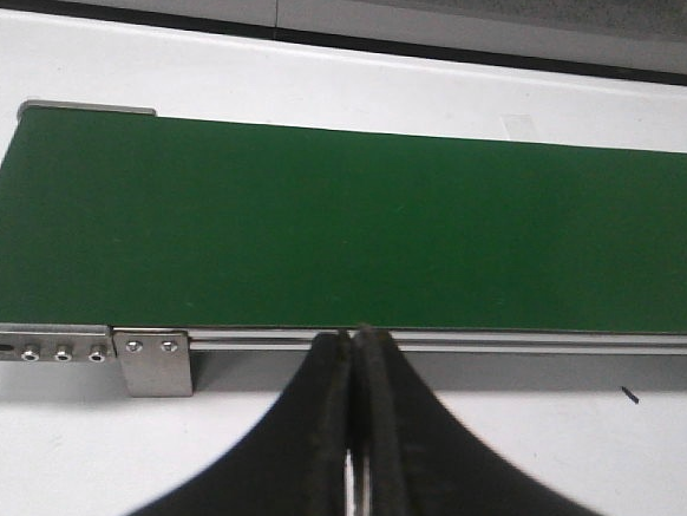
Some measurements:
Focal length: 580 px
**Question:** In this image, which is closer: pixel 394,497 or pixel 326,154?
(a) pixel 394,497
(b) pixel 326,154
**Answer:** (a)

**Question:** What's the depth of pixel 67,307 in this frame?
(a) 13.0cm
(b) 27.6cm
(c) 6.2cm
**Answer:** (b)

**Question:** Of pixel 148,79 and pixel 253,385, is the latter farther from the camera?
(a) Yes
(b) No
**Answer:** (b)

**Question:** Which one's nearer, pixel 175,283 or pixel 561,398?
(a) pixel 561,398
(b) pixel 175,283
**Answer:** (b)

